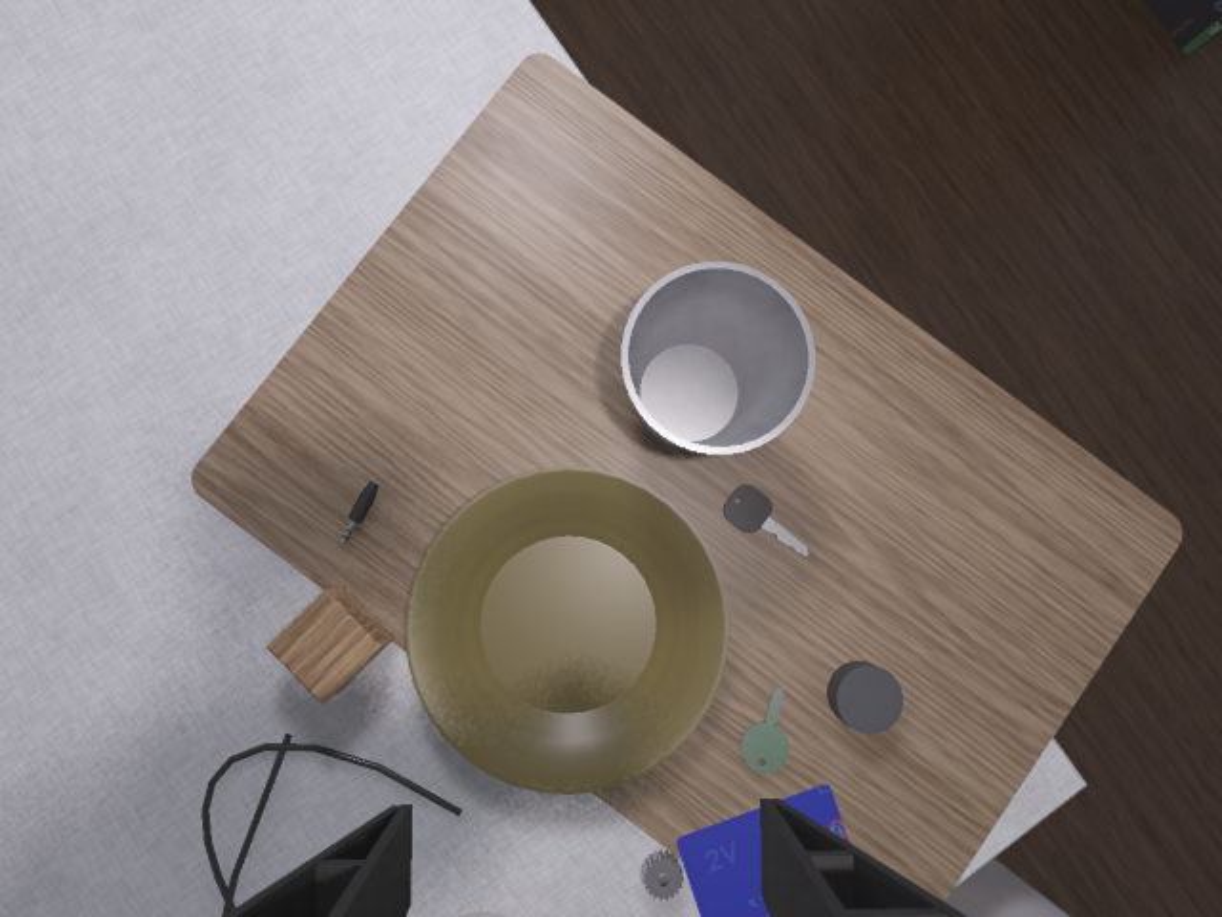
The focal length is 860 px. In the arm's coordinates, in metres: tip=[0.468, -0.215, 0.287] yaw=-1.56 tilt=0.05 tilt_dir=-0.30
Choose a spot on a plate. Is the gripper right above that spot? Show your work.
Plate: pixel (568, 631)
Going straight down, the gripper lands at: (576, 633)
Offset right in the image ≈ -0.004 m
Offset up in the image ≈ 0.002 m
Image right, in the arm's axes = (cos(yaw), sin(yaw)) = (cos(-1.56), sin(-1.56)) = (0.011, -1.000)
Image up, in the arm's axes = (-sin(yaw), cos(yaw)) = (1.000, 0.011)
Move = offset right · image right + offset up · image up = -0.004 · (0.011, -1.000) + 0.002 · (1.000, 0.011) = (0.002, 0.004) m
Target = tip + move = (0.468, -0.215) + (0.002, 0.004) = (0.470, -0.211) m
Distance to move = √(0.002² + 0.004²) = 0.004 m
Lined up (within 0.02 m)? 0.004 < 0.02, so yes
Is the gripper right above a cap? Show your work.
Cap: pixel (865, 696)
Going straight down, the gripper lands at: (576, 633)
Offset right in the image ≈ 0.148 m
Offset up in the image ≈ -0.033 m
Image right, in the arm's axes = (cos(yaw), sin(yaw)) = (cos(-1.56), sin(-1.56)) = (0.011, -1.000)
Image up, in the arm's axes = (-sin(yaw), cos(yaw)) = (1.000, 0.011)
Move = offset right · image right + offset up · image up = 0.148 · (0.011, -1.000) + (-0.033) · (1.000, 0.011) = (-0.031, -0.148) m
Target = tip + move = (0.468, -0.215) + (-0.031, -0.148) = (0.437, -0.363) m
Distance to move = √((-0.031)² + (-0.148)²) = 0.151 m
Lined up (within 0.02 m)? 0.151 ≥ 0.02, so no
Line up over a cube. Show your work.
Cube: pixel (331, 642)
Going straight down, the gripper lands at: (576, 633)
Offset right in the image ≈ -0.116 m
Offset up in the image ≈ 0.002 m
Image right, in the arm's axes = (cos(yaw), sin(yaw)) = (cos(-1.56), sin(-1.56)) = (0.011, -1.000)
Image up, in the arm's axes = (-sin(yaw), cos(yaw)) = (1.000, 0.011)
Move = offset right · image right + offset up · image up = -0.116 · (0.011, -1.000) + 0.002 · (1.000, 0.011) = (0.001, 0.116) m
Target = tip + move = (0.468, -0.215) + (0.001, 0.116) = (0.469, -0.099) m
Distance to move = √(0.001² + 0.116²) = 0.116 m
Lined up before the move (within 0.02 m)? 0.116 ≥ 0.02, so no
